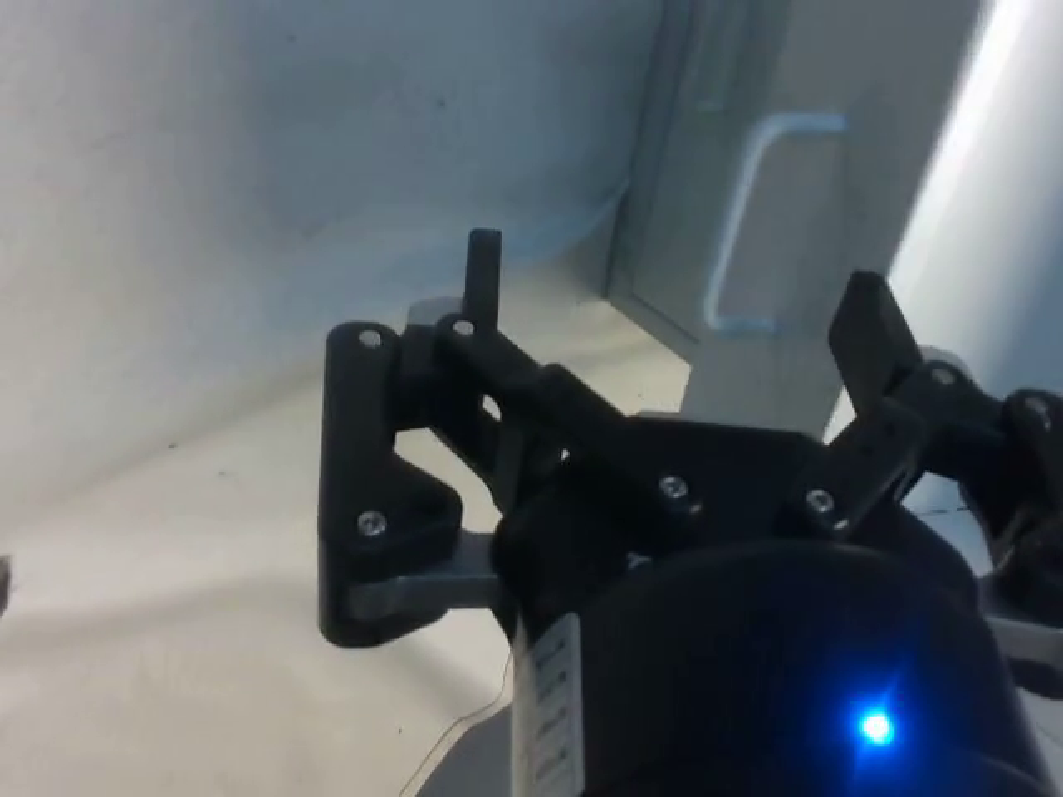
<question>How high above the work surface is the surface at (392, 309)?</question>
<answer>0.000 m</answer>
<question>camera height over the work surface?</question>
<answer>0.412 m</answer>
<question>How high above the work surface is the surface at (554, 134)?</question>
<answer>0.000 m</answer>
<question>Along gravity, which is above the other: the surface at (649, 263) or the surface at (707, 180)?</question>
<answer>the surface at (707, 180)</answer>
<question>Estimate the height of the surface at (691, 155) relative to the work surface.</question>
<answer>0.043 m</answer>
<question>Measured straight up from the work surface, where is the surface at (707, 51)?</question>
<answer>0.041 m</answer>
